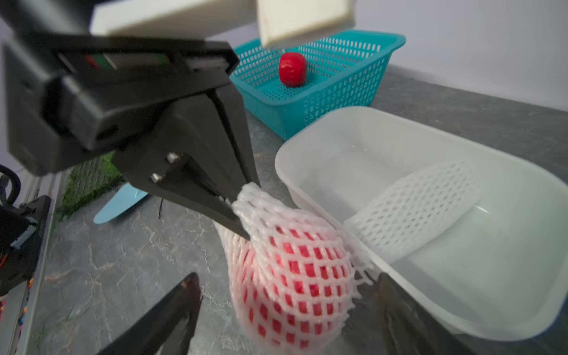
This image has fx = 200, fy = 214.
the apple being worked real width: 63mm.
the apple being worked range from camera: 459mm.
